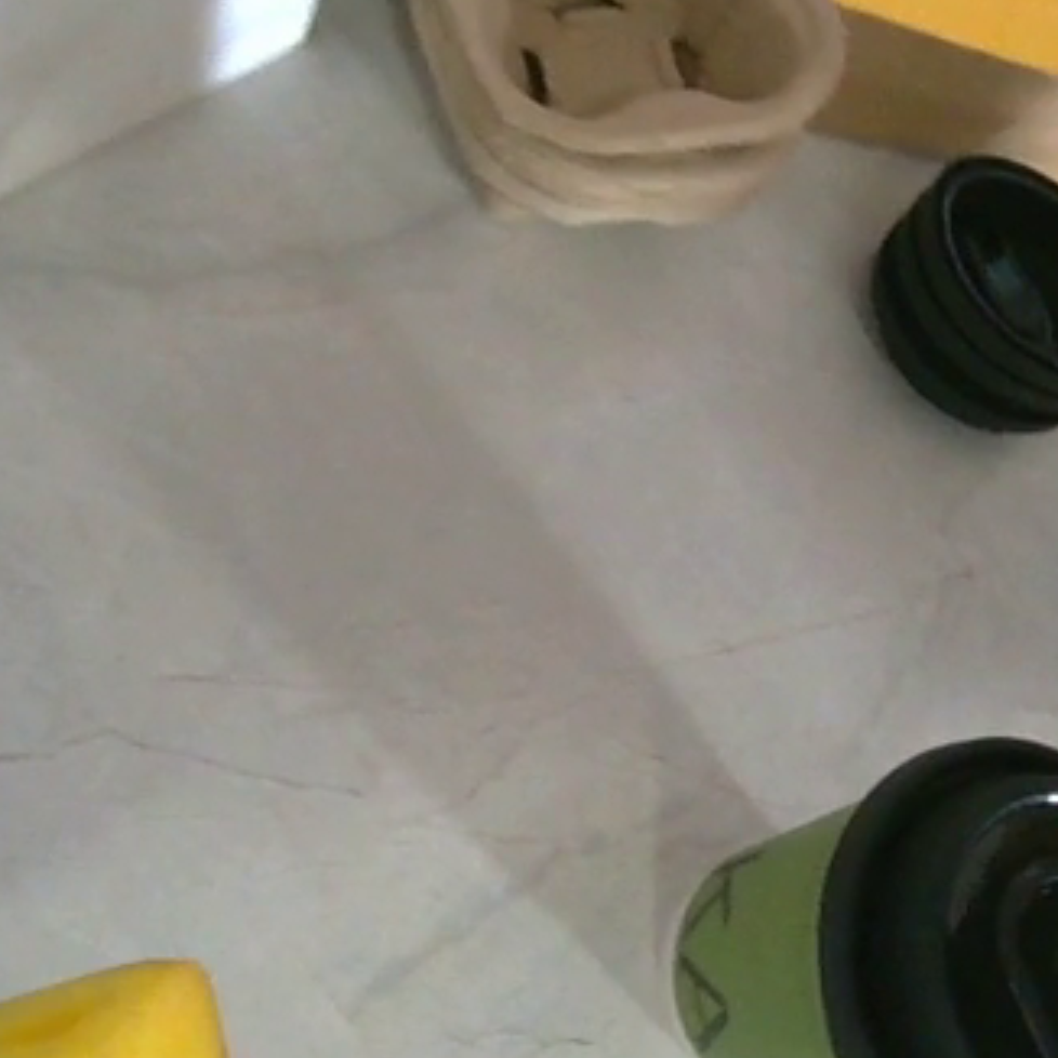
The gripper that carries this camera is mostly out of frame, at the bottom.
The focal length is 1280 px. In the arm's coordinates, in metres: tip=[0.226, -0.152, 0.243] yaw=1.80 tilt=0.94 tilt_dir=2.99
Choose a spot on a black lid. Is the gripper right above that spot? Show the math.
Black lid: pixel (997, 900)
Spot straight below the gripper: (203, 1055)
Gap right in the picture ~ 0.119 m
Gap up in the picture ~ 0.026 m
Picture right, in the arm's axes = (cos(yaw), sin(yaw)) = (cos(1.80), sin(1.80)) = (-0.227, 0.974)
Picture up, in the arm's axes = (-sin(yaw), cos(yaw)) = (-0.974, -0.227)
Move = gap right * picture right + gap up * picture up = 0.119 * (-0.227, 0.974) + 0.026 * (-0.974, -0.227) = (-0.052, 0.110) m
New position = tip + move = (0.226, -0.152) + (-0.052, 0.110) = (0.174, -0.042) m
Distance to move = sqrt((-0.052)**2 + 0.110**2) = 0.122 m
Lined up (within 0.02 m)? 0.122 >= 0.02, so no
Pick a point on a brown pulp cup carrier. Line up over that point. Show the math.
Brown pulp cup carrier: pixel (624, 14)
Spot straight below the gripper: (203, 1055)
Gap right in the picture ~ 0.075 m
Gap up in the picture ~ 0.286 m
Picture right, in the arm's axes = (cos(yaw), sin(yaw)) = (cos(1.80), sin(1.80)) = (-0.227, 0.974)
Picture up, in the arm's axes = (-sin(yaw), cos(yaw)) = (-0.974, -0.227)
Move = gap right * picture right + gap up * picture up = 0.075 * (-0.227, 0.974) + 0.286 * (-0.974, -0.227) = (-0.296, 0.008) m
New position = tip + move = (0.226, -0.152) + (-0.296, 0.008) = (-0.070, -0.144) m
Distance to move = sqrt((-0.296)**2 + 0.008**2) = 0.296 m
Lined up to begin with (within 0.02 m)? 0.296 >= 0.02, so no
